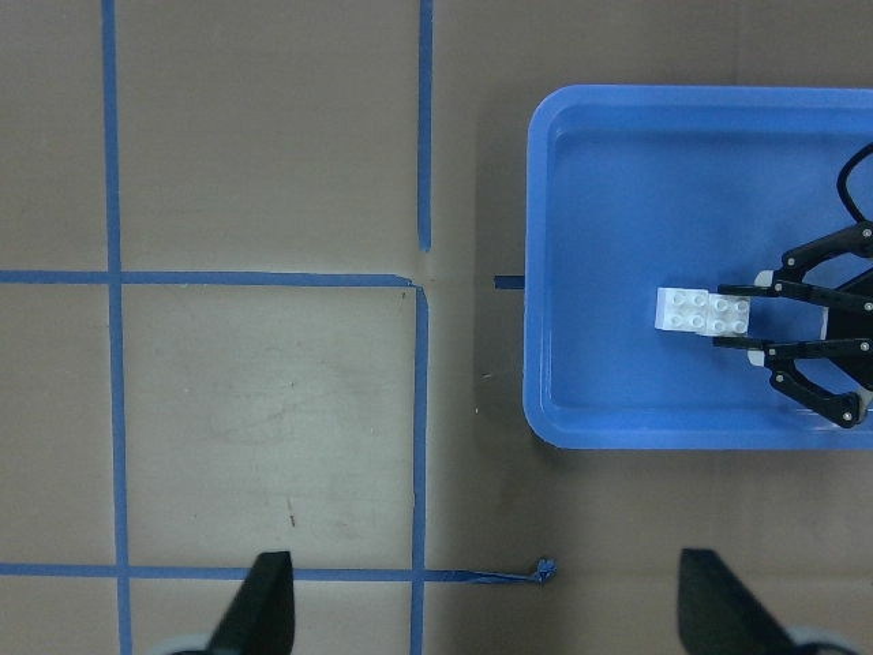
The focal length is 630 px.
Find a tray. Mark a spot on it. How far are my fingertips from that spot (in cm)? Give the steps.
Where the fingertips would meet: at (489, 557), depth ≈ 16.0 cm
Tray: at (547, 273), depth ≈ 49.2 cm
Forward = object depth − fingertip depth = 49.2 − 16.0 = 33.2 cm
Right of the fingertips ≈ 7.1 cm
Down from the fingertips ≈ -10.2 cm
Straight-line distance = √(forward² + right² + down²) = √(33.2² + 7.1² + (-10.2)²) = 35.4 cm
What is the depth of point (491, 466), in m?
0.51
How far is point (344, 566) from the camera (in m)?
0.52
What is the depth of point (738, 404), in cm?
50.4
